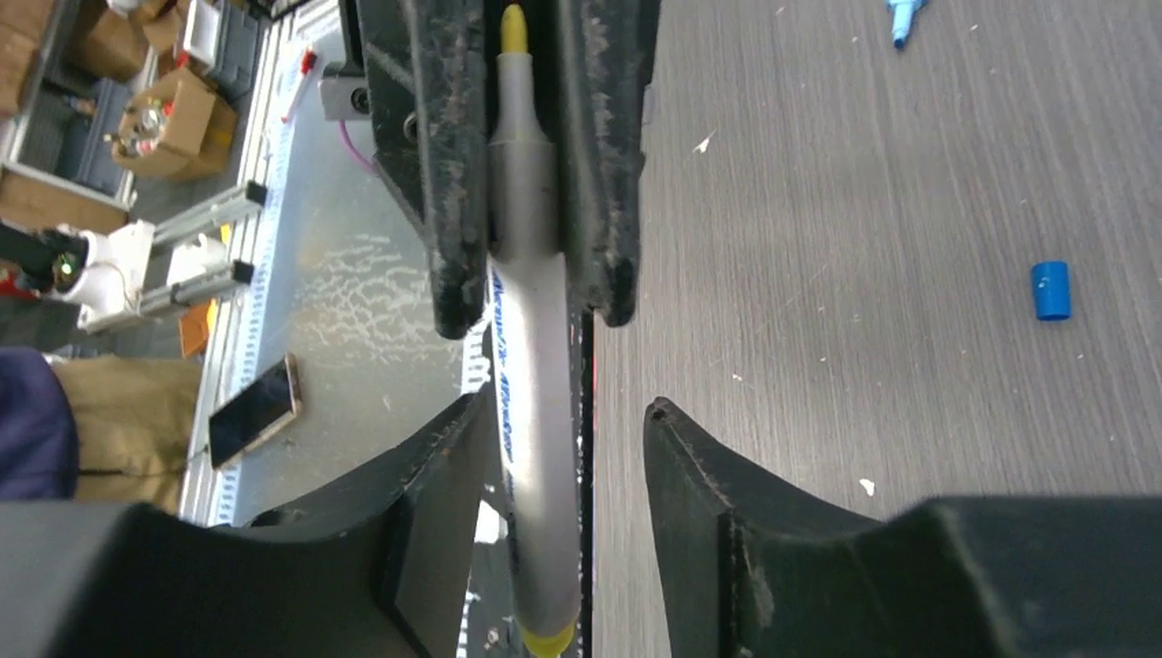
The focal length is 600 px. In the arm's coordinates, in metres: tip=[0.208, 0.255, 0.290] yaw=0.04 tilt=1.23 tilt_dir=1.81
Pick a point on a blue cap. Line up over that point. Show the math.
Blue cap: pixel (1051, 273)
Going straight down, the gripper lands at: (774, 478)
Gap right in the picture ~ 0.162 m
Gap up in the picture ~ 0.103 m
Picture right, in the arm's axes = (cos(yaw), sin(yaw)) = (cos(0.04), sin(0.04)) = (0.999, 0.040)
Picture up, in the arm's axes = (-sin(yaw), cos(yaw)) = (-0.040, 0.999)
Move = gap right * picture right + gap up * picture up = 0.162 * (0.999, 0.040) + 0.103 * (-0.040, 0.999) = (0.158, 0.109) m
New position = tip + move = (0.208, 0.255) + (0.158, 0.109) = (0.366, 0.364) m
Distance to move = sqrt(0.158**2 + 0.109**2) = 0.192 m
Lined up before the move (within 0.02 m)? 0.192 >= 0.02, so no
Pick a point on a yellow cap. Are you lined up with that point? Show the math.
Yellow cap: pixel (514, 30)
Going straight down, the gripper lands at: (774, 478)
Gap right in the picture ~ 0.030 m, after correcting for the viewing angle (in raw pixels, the point is left of the landing spot)
Gap up in the picture ~ 0.045 m
Picture right, in the arm's axes = (cos(yaw), sin(yaw)) = (cos(0.04), sin(0.04)) = (0.999, 0.040)
Picture up, in the arm's axes = (-sin(yaw), cos(yaw)) = (-0.040, 0.999)
Move = gap right * picture right + gap up * picture up = 0.030 * (0.999, 0.040) + 0.045 * (-0.040, 0.999) = (0.028, 0.046) m
New position = tip + move = (0.208, 0.255) + (0.028, 0.046) = (0.236, 0.301) m
Distance to move = sqrt(0.028**2 + 0.046**2) = 0.054 m
Lined up (within 0.02 m)? 0.054 >= 0.02, so no
